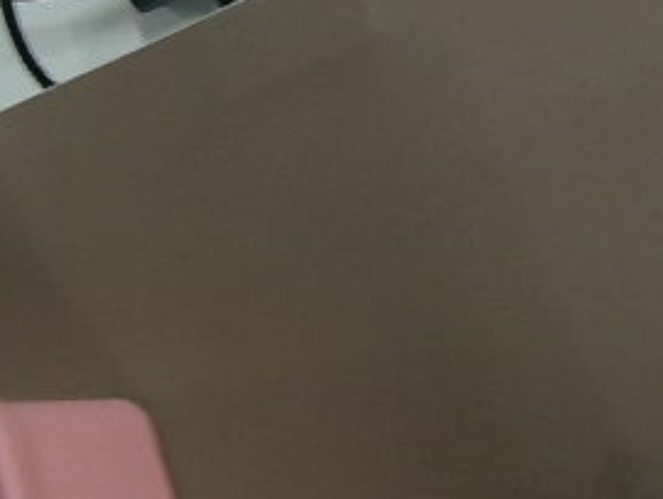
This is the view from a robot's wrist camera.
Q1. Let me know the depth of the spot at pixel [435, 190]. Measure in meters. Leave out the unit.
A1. 0.348

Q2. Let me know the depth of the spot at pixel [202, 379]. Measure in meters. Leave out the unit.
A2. 0.364

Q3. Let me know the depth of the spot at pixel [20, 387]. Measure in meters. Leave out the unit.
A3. 0.380

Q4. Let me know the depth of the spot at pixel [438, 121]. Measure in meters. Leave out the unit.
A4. 0.348

